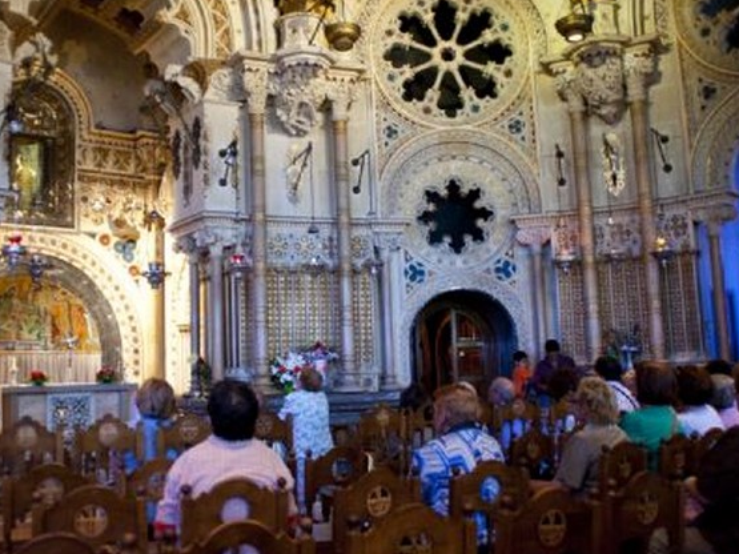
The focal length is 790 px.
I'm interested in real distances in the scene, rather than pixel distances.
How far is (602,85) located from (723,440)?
1278 cm

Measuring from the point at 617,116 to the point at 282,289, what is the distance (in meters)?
7.32

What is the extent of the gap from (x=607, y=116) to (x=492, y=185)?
8.29 ft

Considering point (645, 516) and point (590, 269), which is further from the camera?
point (590, 269)

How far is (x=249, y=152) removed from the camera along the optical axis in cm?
1437

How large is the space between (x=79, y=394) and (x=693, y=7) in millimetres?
13513

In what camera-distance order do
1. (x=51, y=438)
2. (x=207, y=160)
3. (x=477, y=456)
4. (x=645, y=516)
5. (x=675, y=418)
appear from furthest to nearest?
(x=207, y=160), (x=51, y=438), (x=675, y=418), (x=477, y=456), (x=645, y=516)

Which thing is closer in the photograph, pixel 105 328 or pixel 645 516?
pixel 645 516

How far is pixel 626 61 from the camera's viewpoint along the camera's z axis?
1550 cm

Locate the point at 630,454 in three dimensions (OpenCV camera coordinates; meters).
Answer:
(1.41, 0.97, 4.46)

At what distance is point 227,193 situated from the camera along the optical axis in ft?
46.9

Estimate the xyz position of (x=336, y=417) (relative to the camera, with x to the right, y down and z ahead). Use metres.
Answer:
(-0.61, 2.47, 13.87)

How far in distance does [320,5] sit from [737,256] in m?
9.18

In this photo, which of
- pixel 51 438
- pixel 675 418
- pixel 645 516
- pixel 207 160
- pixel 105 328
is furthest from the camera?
pixel 105 328

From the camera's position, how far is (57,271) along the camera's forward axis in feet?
55.2

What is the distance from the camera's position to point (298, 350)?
14.3 meters

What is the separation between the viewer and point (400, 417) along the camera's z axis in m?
8.78

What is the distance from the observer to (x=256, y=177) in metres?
14.2

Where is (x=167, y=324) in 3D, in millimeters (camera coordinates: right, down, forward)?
(-4629, 1076, 17594)

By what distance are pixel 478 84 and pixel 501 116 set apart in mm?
862

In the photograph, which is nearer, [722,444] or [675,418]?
[722,444]

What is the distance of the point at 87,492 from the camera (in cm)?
345

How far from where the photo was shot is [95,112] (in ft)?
58.9
